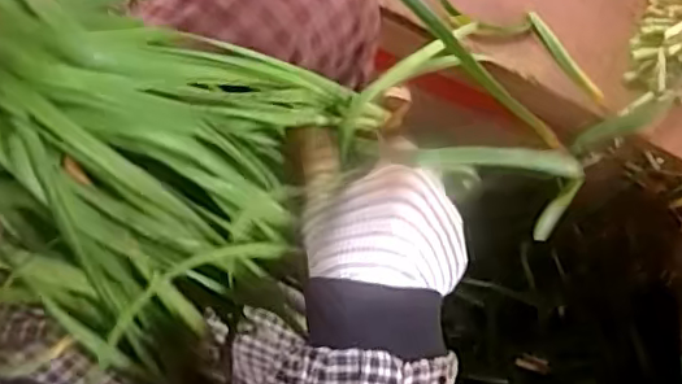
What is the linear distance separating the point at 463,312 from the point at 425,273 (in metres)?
0.41

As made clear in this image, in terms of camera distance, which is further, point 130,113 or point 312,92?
point 312,92

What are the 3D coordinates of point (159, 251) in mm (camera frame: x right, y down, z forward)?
(-85, 28, 362)

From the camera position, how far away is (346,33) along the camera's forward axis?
1.373 ft

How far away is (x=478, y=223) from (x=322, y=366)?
46.6 cm

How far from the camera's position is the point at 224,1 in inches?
15.80

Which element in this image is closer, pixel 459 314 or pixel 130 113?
pixel 130 113

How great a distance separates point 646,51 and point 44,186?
1.212 feet

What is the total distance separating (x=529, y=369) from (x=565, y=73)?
35.5cm

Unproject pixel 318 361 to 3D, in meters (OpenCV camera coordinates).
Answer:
(-0.010, 0.078, 0.347)

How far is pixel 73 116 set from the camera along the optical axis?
0.32m

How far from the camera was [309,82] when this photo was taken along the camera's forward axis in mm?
397

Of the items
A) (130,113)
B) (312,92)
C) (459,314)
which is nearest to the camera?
(130,113)

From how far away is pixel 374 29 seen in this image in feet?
1.45

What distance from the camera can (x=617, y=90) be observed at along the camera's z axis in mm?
479

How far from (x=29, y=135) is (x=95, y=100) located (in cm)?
2.9

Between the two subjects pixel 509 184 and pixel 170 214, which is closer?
pixel 170 214

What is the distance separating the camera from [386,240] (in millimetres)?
371

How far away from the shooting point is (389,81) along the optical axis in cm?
41.8

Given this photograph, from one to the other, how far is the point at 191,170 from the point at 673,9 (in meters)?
0.34

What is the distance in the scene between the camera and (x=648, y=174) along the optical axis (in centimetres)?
86.4

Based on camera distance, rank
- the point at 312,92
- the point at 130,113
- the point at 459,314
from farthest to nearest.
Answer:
1. the point at 459,314
2. the point at 312,92
3. the point at 130,113

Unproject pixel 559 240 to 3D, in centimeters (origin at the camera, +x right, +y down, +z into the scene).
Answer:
(23.2, 5.2, 77.9)
